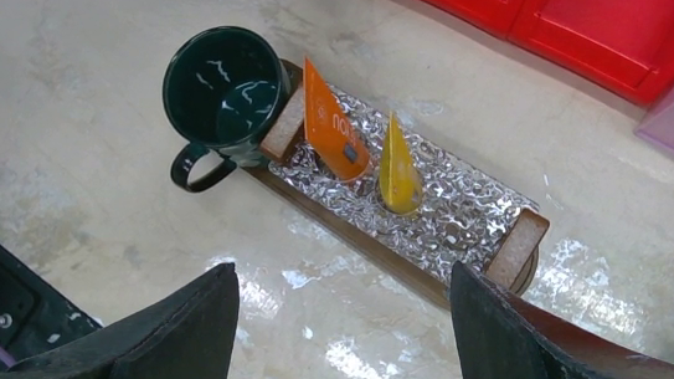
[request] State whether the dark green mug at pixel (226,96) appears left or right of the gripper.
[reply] left
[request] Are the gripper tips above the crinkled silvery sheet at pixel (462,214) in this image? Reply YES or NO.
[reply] NO
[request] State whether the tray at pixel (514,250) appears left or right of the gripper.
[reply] right
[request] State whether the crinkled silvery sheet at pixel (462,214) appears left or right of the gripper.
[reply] right
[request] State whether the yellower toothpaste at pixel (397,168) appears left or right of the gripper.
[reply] right
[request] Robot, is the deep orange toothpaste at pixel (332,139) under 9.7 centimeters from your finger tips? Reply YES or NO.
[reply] NO
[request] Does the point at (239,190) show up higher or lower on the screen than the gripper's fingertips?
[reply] higher
